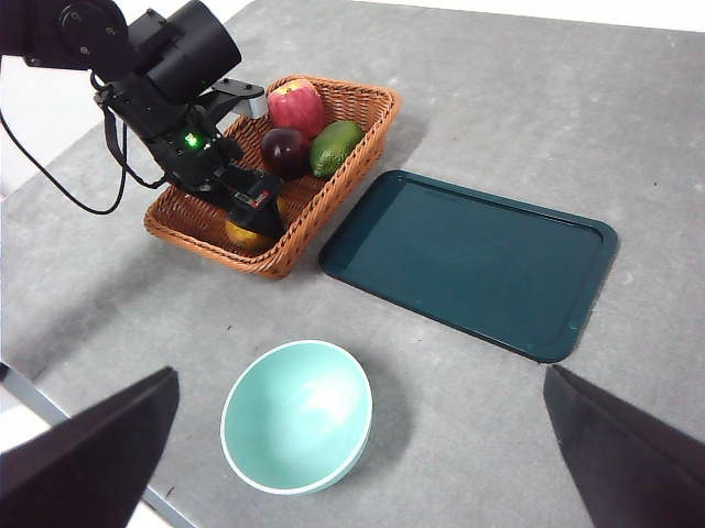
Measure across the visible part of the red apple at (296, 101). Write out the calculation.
Physical span ≈ 6.2 cm
Opposite edges: (296, 79), (296, 129)
Span in the image = 129 − 79 = 50 px
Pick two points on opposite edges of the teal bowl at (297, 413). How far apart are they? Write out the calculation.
Physical span ≈ 11.7 cm
Opposite edges: (221, 417), (370, 417)
Span in the image = 370 − 221 = 149 px
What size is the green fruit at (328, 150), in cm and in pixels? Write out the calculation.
Physical span ≈ 7.4 cm
Opposite edges: (313, 171), (351, 121)
Span in the image = √((351 − 313)² + (171 − 121)²) = 63 px
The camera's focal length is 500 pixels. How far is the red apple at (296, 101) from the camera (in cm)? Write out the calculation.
Distance from the camera = focal length × physical span / span in the image = 500 × 6.2 / 50 = 62.0 cm
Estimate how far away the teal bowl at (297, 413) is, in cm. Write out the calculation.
Distance from the camera = focal length × physical span / span in the image = 500 × 11.7 / 149 = 39.3 cm
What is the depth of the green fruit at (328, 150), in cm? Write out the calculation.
Distance from the camera = focal length × physical span / span in the image = 500 × 7.4 / 63 = 58.7 cm
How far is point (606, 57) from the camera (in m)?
0.646
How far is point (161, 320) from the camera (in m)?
0.533
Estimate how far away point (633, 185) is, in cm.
51.2
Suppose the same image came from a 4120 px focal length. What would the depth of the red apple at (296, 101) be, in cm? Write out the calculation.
Distance from the camera = focal length × physical span / span in the image = 4120 × 6.2 / 50 = 510.9 cm
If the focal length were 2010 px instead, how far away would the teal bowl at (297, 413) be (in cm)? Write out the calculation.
Distance from the camera = focal length × physical span / span in the image = 2010 × 11.7 / 149 = 157.8 cm
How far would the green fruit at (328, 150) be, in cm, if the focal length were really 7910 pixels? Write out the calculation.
Distance from the camera = focal length × physical span / span in the image = 7910 × 7.4 / 63 = 929.1 cm
